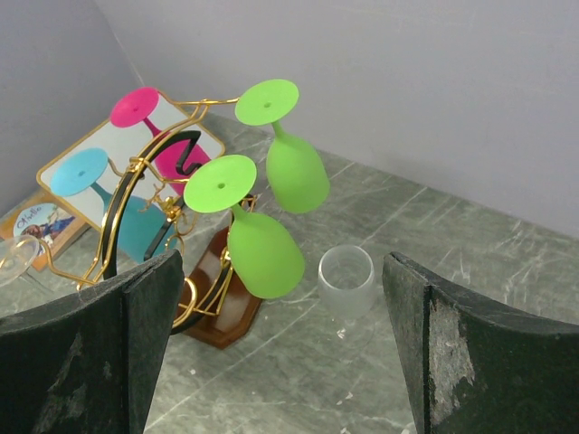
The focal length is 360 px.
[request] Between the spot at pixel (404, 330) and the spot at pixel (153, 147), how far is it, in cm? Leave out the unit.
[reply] 34.6
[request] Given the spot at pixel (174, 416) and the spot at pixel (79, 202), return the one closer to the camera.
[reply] spot at pixel (174, 416)
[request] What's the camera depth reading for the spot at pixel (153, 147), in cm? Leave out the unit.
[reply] 38.4
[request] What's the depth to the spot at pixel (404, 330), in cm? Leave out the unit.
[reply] 11.8
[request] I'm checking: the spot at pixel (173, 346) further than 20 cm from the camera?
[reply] yes
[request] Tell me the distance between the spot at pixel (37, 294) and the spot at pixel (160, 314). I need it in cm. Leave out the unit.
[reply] 68.3
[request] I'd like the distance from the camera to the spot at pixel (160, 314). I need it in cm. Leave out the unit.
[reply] 12.5
